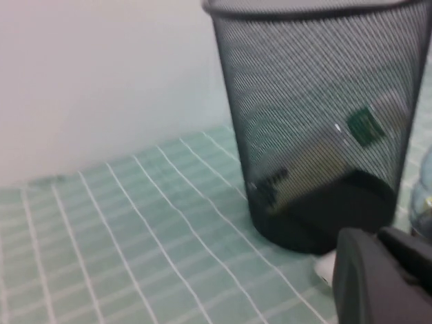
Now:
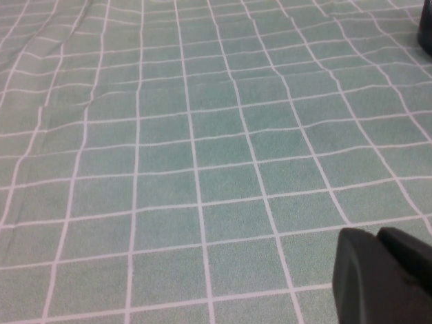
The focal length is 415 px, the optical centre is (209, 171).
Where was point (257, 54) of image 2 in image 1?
[118, 271]
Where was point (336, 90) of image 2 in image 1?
[195, 302]
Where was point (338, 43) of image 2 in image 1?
[189, 241]
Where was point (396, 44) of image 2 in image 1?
[236, 231]
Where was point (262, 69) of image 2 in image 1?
[125, 291]
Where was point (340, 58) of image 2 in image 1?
[192, 259]
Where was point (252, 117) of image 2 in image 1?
out of view
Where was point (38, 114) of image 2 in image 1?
out of view
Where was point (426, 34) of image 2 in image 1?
[256, 221]
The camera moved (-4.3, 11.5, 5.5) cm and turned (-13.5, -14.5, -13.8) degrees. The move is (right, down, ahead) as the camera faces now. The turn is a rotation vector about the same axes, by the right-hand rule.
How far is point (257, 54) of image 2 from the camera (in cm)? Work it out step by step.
In image 1: (118, 271)
Lens distortion: small
Without the rotation = (118, 271) rotated by (13.5, 14.5, 13.8) degrees = (216, 160)
Parallax in y = 160 - 54 = 106 px
Pixels from centre = 160 - 171 = -11 px
Depth = (focal length * move down - pixels from centre * move ahead) / parallax = (415 * 11.5 - (-11) * 5.5) / 106 = (4772.5 - (-60.5)) / 106 = 4833 / 106 = 45.6 cm
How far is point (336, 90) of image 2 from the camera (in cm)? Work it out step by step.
In image 1: (195, 302)
Lens distortion: small
Without the rotation = (195, 302) rotated by (13.5, 14.5, 13.8) degrees = (280, 207)
Parallax in y = 207 - 90 = 117 px
Pixels from centre = 207 - 171 = 36 px
Depth = (focal length * move down - pixels from centre * move ahead) / parallax = (415 * 11.5 - 36 * 5.5) / 117 = (4772.5 - 198) / 117 = 4574.5 / 117 = 39.1 cm
